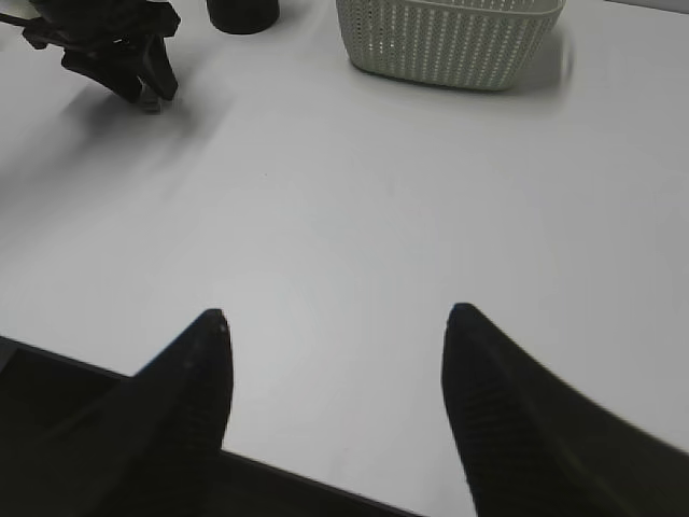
What's the horizontal offset of the basket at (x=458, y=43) from the tool tip in this view?
Should be 11.0 cm right.

In this picture, how far from the camera is the basket?
About 46.6 cm from the camera.

Up or down in my own frame, to aim at the basket?
In the picture, up.

